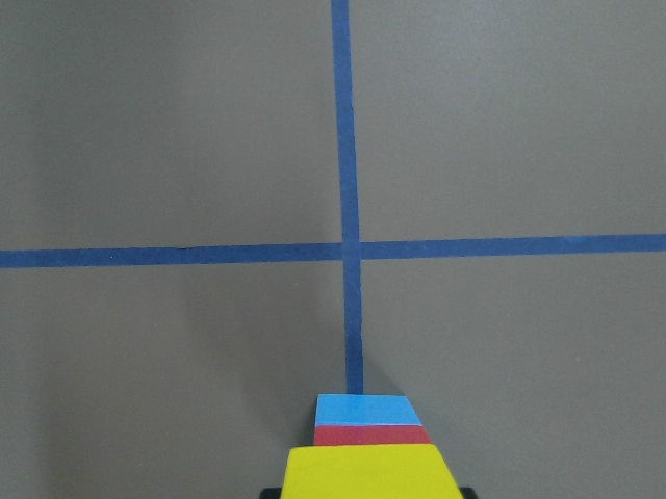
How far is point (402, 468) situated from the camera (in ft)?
0.514

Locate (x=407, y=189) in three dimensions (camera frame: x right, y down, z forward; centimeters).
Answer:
(4.2, -3.5, 27.5)

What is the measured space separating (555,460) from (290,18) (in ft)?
0.960

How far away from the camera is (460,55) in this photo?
276mm

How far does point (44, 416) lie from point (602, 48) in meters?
0.382

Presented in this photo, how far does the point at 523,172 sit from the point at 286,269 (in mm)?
146

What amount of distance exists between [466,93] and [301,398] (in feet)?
0.648

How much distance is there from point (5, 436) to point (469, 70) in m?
0.337

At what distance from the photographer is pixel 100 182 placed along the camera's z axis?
275 mm

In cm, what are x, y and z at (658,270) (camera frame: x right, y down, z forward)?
(18.5, 1.1, 27.3)

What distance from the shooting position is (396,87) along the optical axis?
0.904 ft

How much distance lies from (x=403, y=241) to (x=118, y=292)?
165mm

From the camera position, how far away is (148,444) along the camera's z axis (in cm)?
27.3

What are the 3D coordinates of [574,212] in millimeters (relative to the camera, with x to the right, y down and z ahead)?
(137, -22, 274)

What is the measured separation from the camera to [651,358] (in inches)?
10.72

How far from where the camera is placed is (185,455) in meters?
0.273

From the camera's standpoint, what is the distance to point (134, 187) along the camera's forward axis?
0.904 ft

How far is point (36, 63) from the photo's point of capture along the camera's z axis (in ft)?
0.907
